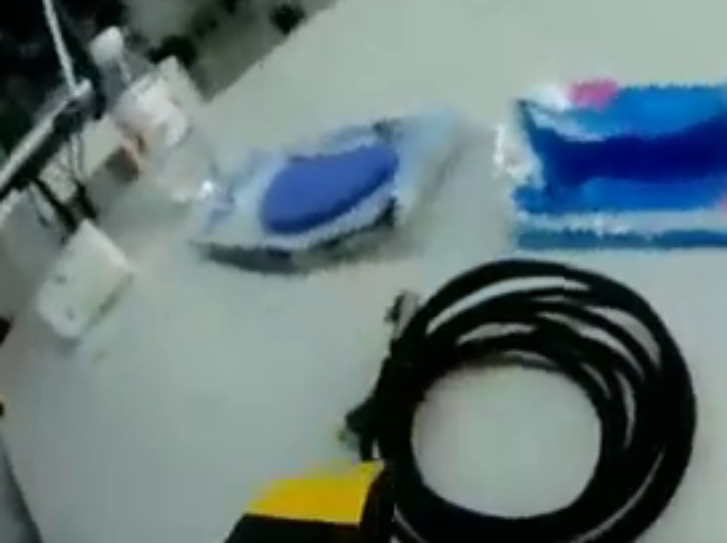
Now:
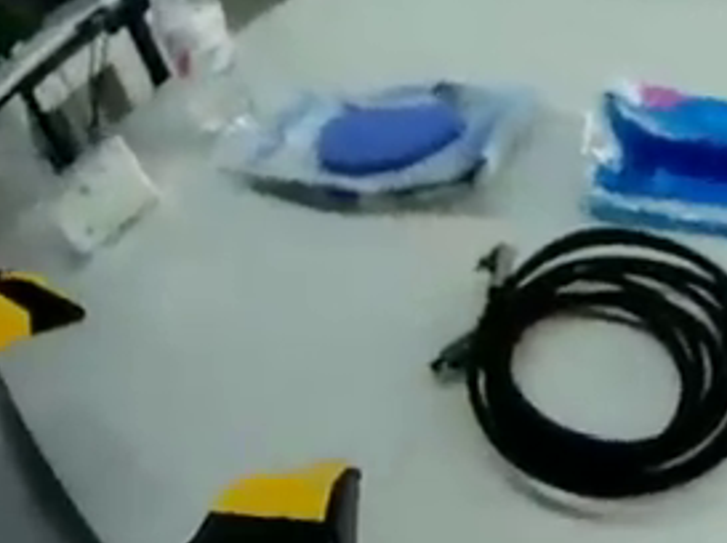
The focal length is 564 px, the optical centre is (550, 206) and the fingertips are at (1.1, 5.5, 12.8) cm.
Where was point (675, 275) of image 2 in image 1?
[592, 303]
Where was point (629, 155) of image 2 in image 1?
[552, 168]
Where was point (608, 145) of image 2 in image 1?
[525, 160]
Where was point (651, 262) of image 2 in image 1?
[566, 291]
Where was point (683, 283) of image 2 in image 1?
[601, 312]
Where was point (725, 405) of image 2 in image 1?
[651, 457]
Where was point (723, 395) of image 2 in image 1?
[648, 444]
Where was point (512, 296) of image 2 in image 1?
[413, 350]
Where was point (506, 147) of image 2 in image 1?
[426, 180]
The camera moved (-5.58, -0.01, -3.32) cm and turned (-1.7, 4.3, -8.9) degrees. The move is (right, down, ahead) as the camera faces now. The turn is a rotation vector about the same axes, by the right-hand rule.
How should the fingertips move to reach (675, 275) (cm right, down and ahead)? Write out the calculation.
Match in image 1: (592, 303)
Lens distortion: small
Corrected for the turn = (592, 303) rotated by (1.7, -4.3, 8.9) degrees = (536, 288)
Parallax in x = 536 - 675 = -139 px
Pixels from centre = 536 - 550 = -14 px
Depth = (focal length * move right - pixels from centre * move ahead) / parallax = (564 * (-5.58) - (-14) * (-3.32)) / (-139) = (-3147.12 - 46.48) / (-139) = -3193.6 / (-139) = 23.0 cm
Right of the camera = (x - centre x) * depth / focal length = (675 - 550) * 23.0 / 564 = 5.1 cm
Down from the camera = (y - centre y) * depth / focal length = (275 - 206) * 23.0 / 564 = 2.8 cm
From the fingertips = (right, down, depth) - fingertips = (5.1, 2.8, 23.0) - (1.1, 5.5, 12.8) = (4.0, -2.7, 10.2) cm
Between the fingers? no
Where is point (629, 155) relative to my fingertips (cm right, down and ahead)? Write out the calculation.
Match in image 1: (552, 168)
Lens distortion: small
Corrected for the turn = (552, 168) rotated by (1.7, -4.3, 8.9) degrees = (517, 149)
Parallax in x = 517 - 629 = -112 px
Pixels from centre = 517 - 550 = -33 px
Depth = (focal length * move right - pixels from centre * move ahead) / parallax = (564 * (-5.58) - (-33) * (-3.32)) / (-112) = (-3147.12 - 109.56) / (-112) = -3256.68 / (-112) = 29.1 cm
Right of the camera = (x - centre x) * depth / focal length = (629 - 550) * 29.1 / 564 = 4.1 cm
Down from the camera = (y - centre y) * depth / focal length = (155 - 206) * 29.1 / 564 = -2.6 cm
From the fingertips = (right, down, depth) - fingertips = (4.1, -2.6, 29.1) - (1.1, 5.5, 12.8) = (3.0, -8.1, 16.3) cm
Between the fingers? no
